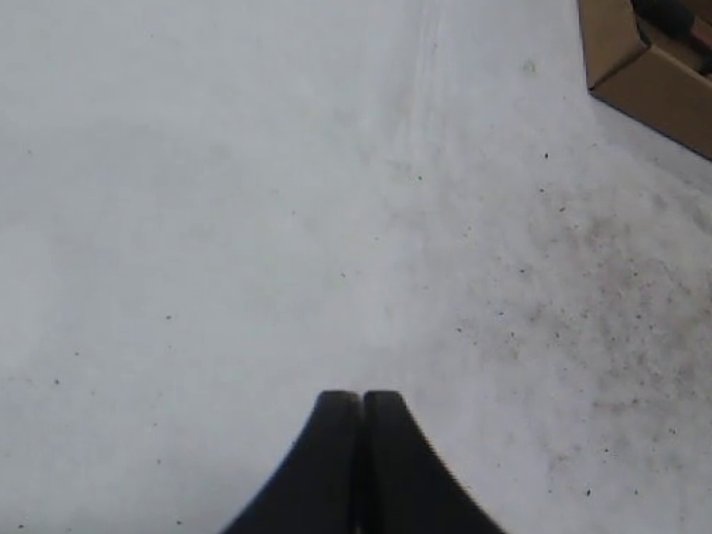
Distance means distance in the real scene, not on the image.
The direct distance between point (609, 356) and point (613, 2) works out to 20.3 cm.
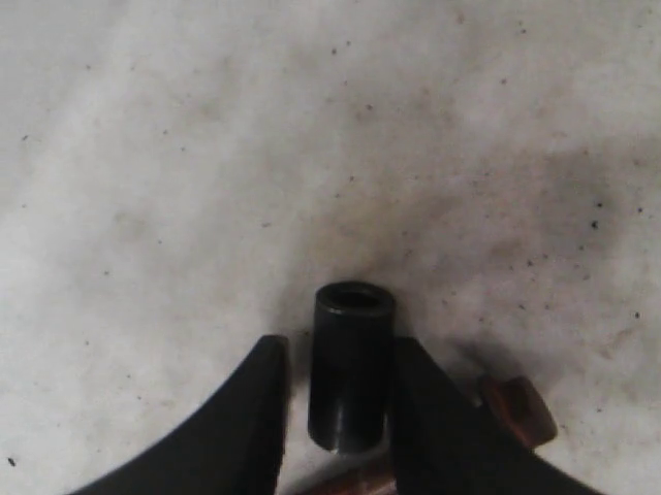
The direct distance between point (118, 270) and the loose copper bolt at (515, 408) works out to 9.7 cm.
